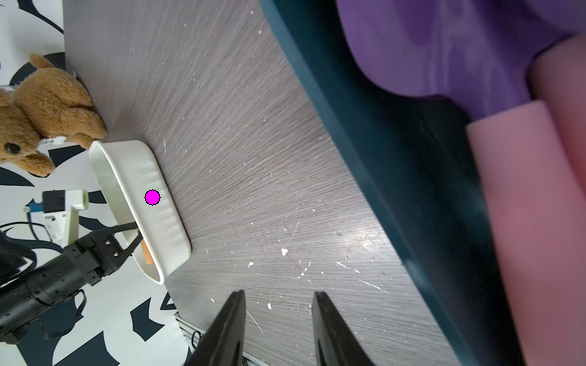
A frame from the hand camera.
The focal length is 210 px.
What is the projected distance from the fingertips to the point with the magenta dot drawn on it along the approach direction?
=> ~218 mm
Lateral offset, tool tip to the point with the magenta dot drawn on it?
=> left 208 mm
